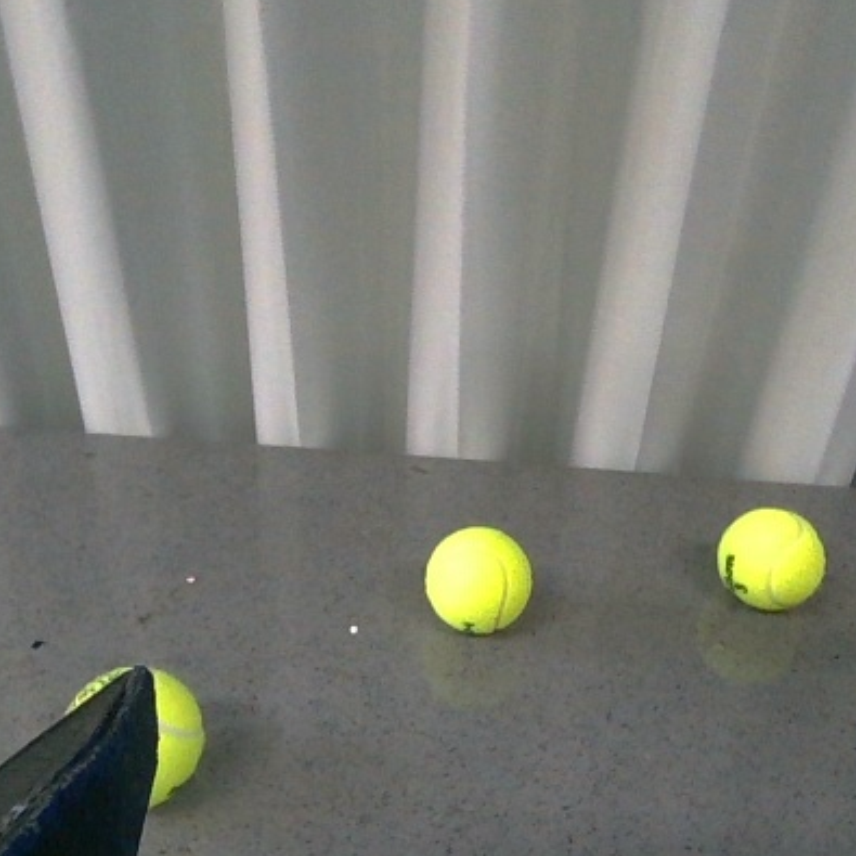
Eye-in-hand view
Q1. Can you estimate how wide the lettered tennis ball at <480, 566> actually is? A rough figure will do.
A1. Somewhere near 67 mm.

